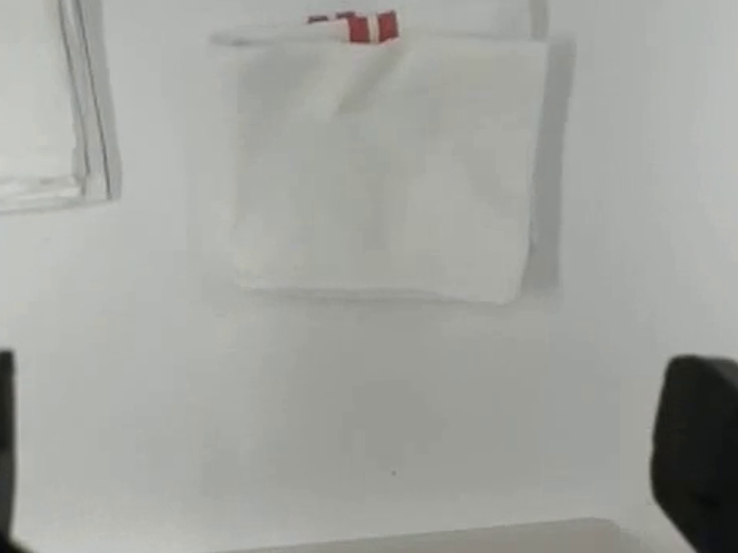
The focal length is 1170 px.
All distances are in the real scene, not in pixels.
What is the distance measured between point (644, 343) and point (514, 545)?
151 mm

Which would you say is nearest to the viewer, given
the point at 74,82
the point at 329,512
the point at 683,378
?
the point at 683,378

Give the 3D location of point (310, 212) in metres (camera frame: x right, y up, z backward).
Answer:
(-0.033, 0.035, -0.652)

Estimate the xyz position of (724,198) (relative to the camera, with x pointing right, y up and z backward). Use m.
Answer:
(0.184, 0.042, -0.680)

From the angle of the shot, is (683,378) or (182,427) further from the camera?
(182,427)

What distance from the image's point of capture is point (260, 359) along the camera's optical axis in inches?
27.85

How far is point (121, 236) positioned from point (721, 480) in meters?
0.543

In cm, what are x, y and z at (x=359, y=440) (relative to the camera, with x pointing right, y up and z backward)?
(-0.7, -10.1, -73.8)

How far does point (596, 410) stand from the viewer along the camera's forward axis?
73.7 centimetres

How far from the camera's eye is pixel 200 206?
659 mm

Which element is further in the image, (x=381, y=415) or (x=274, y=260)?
(x=381, y=415)

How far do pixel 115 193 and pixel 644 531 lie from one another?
39.1 centimetres

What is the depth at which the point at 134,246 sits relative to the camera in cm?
66.7

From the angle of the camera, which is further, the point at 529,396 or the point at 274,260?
the point at 529,396

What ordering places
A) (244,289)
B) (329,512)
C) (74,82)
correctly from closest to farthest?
(74,82), (244,289), (329,512)

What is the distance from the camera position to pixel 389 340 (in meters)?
0.707

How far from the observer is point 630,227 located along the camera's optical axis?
68.4cm

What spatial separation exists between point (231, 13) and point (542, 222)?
20.6 cm

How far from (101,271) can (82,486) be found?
0.160 m

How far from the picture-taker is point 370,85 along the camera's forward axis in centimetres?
62.4

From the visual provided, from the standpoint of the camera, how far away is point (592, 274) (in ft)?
2.281

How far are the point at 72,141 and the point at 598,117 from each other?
0.279 meters

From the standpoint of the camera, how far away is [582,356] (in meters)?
0.719
